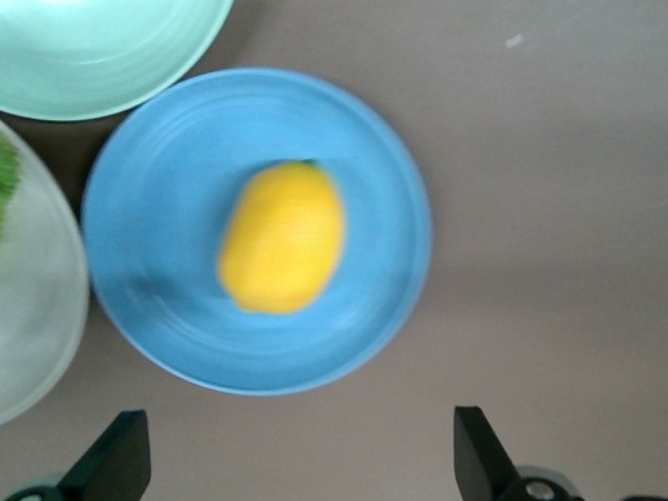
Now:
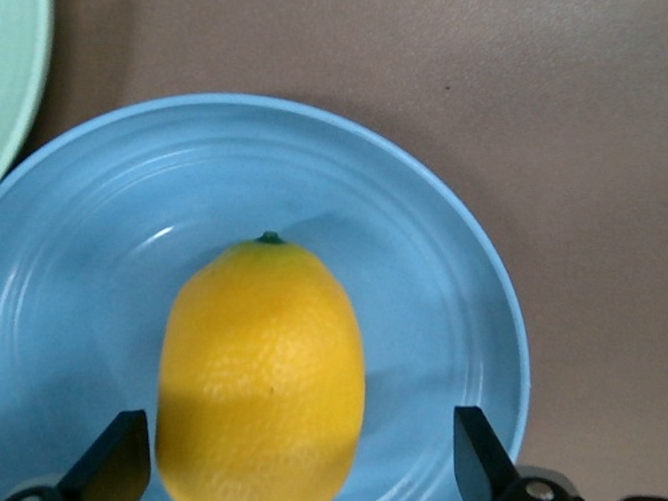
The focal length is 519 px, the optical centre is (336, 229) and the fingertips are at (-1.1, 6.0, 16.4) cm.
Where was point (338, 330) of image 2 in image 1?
[333, 221]
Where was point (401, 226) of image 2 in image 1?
[378, 179]
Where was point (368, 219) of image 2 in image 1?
[360, 170]
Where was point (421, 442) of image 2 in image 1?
[352, 306]
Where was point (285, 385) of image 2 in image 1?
[301, 239]
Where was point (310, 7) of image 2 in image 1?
[366, 40]
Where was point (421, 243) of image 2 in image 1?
[386, 192]
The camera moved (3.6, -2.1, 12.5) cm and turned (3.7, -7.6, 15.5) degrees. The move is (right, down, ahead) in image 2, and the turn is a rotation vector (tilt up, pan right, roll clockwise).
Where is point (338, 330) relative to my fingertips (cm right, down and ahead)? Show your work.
Same point in image 1: (333, 221)
Lens distortion: small
With the camera's turn undone = (333, 221) rotated by (-3.7, 7.6, -15.5) degrees = (404, 246)
Parallax in y = 246 - 330 = -84 px
Pixels from centre = 246 - 229 = 17 px
Depth = (focal length * move down - pixels from centre * move ahead) / parallax = (519 * (-2.1) - 17 * 12.5) / (-84) = (-1089.9 - 212.5) / (-84) = -1302.4 / (-84) = 15.5 cm
Right of the camera = (x - centre x) * depth / focal length = (338 - 336) * 15.5 / 519 = 0.1 cm
Down from the camera = (y - centre y) * depth / focal length = (330 - 229) * 15.5 / 519 = 3.0 cm
Offset = (right, down, depth) - fingertips = (0.1, 3.0, 15.5) - (-1.1, 6.0, 16.4) = (1.2, -3.0, -0.9) cm
Would the fingertips close on that exact spot? no
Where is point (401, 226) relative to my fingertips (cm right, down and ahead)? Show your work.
Same point in image 1: (378, 179)
Lens distortion: small
With the camera's turn undone = (378, 179) rotated by (-3.7, 7.6, -15.5) degrees = (437, 193)
Parallax in x = 437 - 401 = 36 px
Pixels from centre = 437 - 336 = 101 px
Depth = (focal length * move right - pixels from centre * move ahead) / parallax = (519 * 3.6 - 101 * 12.5) / 36 = (1868.4 - 1262.5) / 36 = 605.9 / 36 = 16.8 cm
Right of the camera = (x - centre x) * depth / focal length = (401 - 336) * 16.8 / 519 = 2.1 cm
Down from the camera = (y - centre y) * depth / focal length = (226 - 229) * 16.8 / 519 = -0.1 cm
Offset = (right, down, depth) - fingertips = (2.1, -0.1, 16.8) - (-1.1, 6.0, 16.4) = (3.2, -6.1, 0.4) cm
Would the fingertips close on that exact spot? no
